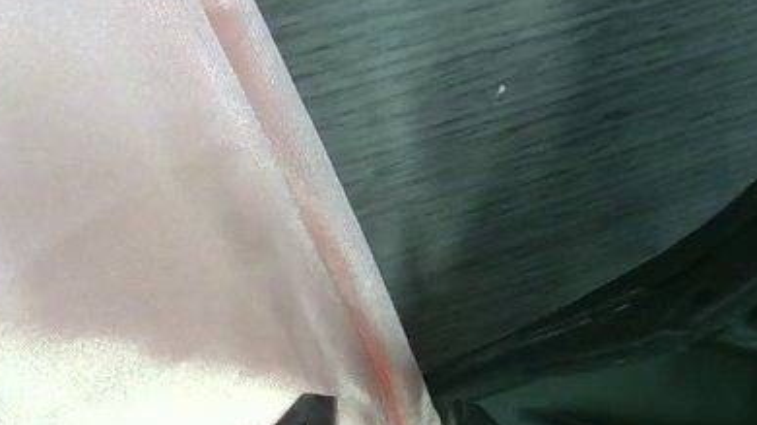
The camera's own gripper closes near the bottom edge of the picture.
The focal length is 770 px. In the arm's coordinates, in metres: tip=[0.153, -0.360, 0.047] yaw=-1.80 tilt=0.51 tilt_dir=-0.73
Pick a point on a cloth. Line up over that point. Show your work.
Cloth: pixel (80, 257)
Spot straight below the gripper: (362, 365)
Offset right in the picture ~ -0.055 m
Offset up in the picture ~ 0.029 m
Picture right, in the arm's axes = (cos(yaw), sin(yaw)) = (cos(-1.80), sin(-1.80)) = (-0.227, -0.974)
Picture up, in the arm's axes = (-sin(yaw), cos(yaw)) = (0.974, -0.227)
Move = offset right * picture right + offset up * picture up = -0.055 * (-0.227, -0.974) + 0.029 * (0.974, -0.227) = (0.041, 0.047) m
Goal = tip + move = (0.153, -0.360) + (0.041, 0.047) = (0.194, -0.313) m
Length of the move = sqrt(0.041**2 + 0.047**2) = 0.062 m
Lined up before the move (within 0.02 m)? 0.062 >= 0.02, so no
